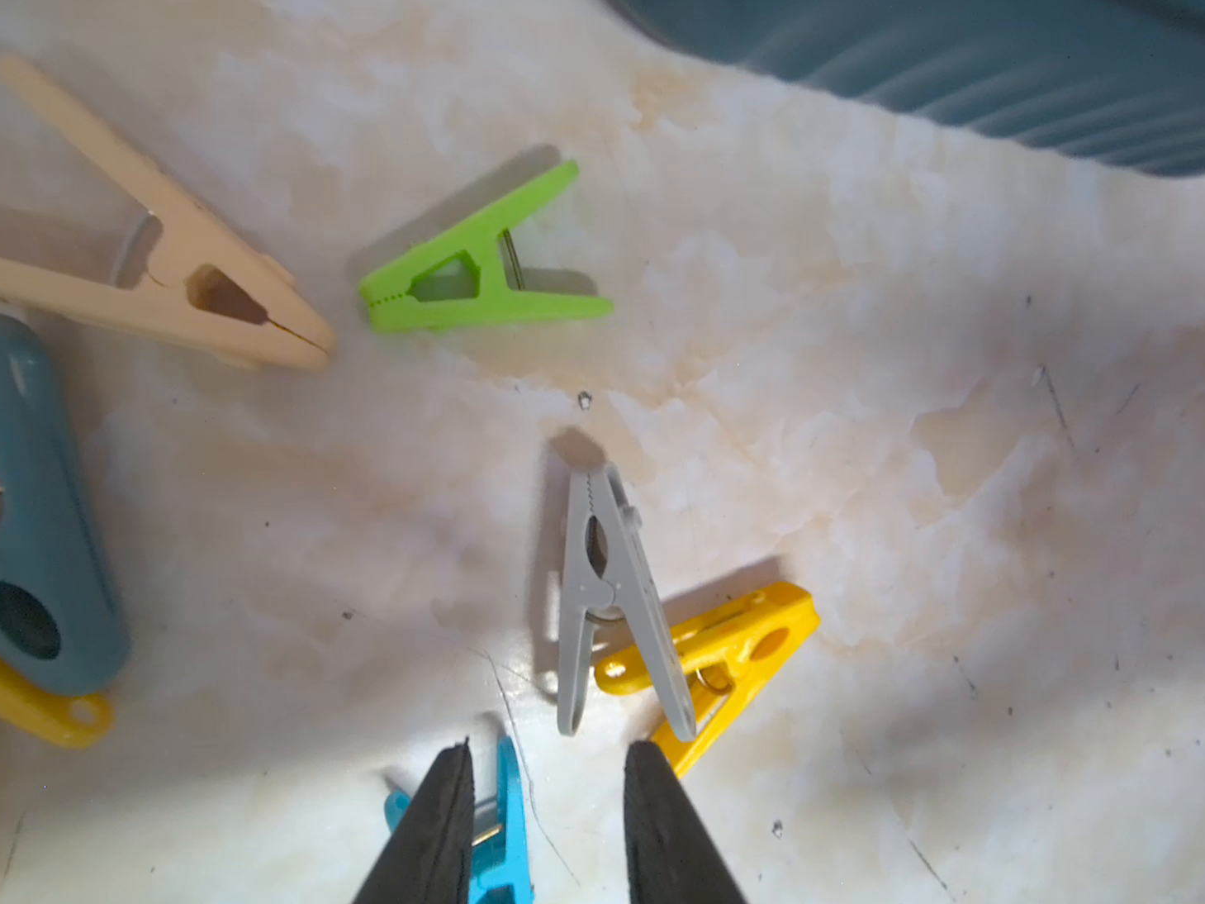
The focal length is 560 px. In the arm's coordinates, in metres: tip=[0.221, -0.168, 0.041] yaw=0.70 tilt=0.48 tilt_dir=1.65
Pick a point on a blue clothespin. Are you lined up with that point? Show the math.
Blue clothespin: pixel (499, 865)
Where the gripper would land: (498, 701)
Error right in the image ≈ -0.001 m
Error up in the image ≈ -0.033 m
Image right, in the arm's axes = (cos(yaw), sin(yaw)) = (cos(0.70), sin(0.70)) = (0.765, 0.644)
Image up, in the arm's axes = (-sin(yaw), cos(yaw)) = (-0.644, 0.765)
Move = error right · image right + error up · image up = -0.001 · (0.765, 0.644) + (-0.033) · (-0.644, 0.765) = (0.020, -0.026) m
New position = tip + move = (0.221, -0.168) + (0.020, -0.026) = (0.241, -0.194) m
Distance to move = √(0.020² + (-0.026)²) = 0.033 m
Lined up (within 0.02 m)? 0.033 ≥ 0.02, so no
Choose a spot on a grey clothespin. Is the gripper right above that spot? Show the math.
Grey clothespin: pixel (609, 582)
Where the gripper would land: (498, 701)
Error right in the image ≈ 0.023 m
Error up in the image ≈ 0.025 m
Image right, in the arm's axes = (cos(yaw), sin(yaw)) = (cos(0.70), sin(0.70)) = (0.765, 0.644)
Image up, in the arm's axes = (-sin(yaw), cos(yaw)) = (-0.644, 0.765)
Move = error right · image right + error up · image up = 0.023 · (0.765, 0.644) + 0.025 · (-0.644, 0.765) = (0.001, 0.034) m
New position = tip + move = (0.221, -0.168) + (0.001, 0.034) = (0.222, -0.134) m
Distance to move = √(0.001² + 0.034²) = 0.034 m
Lined up (within 0.02 m)? 0.034 ≥ 0.02, so no
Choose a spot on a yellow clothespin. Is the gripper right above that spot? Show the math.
Yellow clothespin: pixel (736, 644)
Where the gripper would land: (498, 701)
Error right in the image ≈ 0.053 m
Error up in the image ≈ 0.010 m
Image right, in the arm's axes = (cos(yaw), sin(yaw)) = (cos(0.70), sin(0.70)) = (0.765, 0.644)
Image up, in the arm's axes = (-sin(yaw), cos(yaw)) = (-0.644, 0.765)
Move = error right · image right + error up · image up = 0.053 · (0.765, 0.644) + 0.010 · (-0.644, 0.765) = (0.034, 0.042) m
New position = tip + move = (0.221, -0.168) + (0.034, 0.042) = (0.255, -0.126) m
Distance to move = √(0.034² + 0.042²) = 0.054 m
Lined up (within 0.02 m)? 0.054 ≥ 0.02, so no
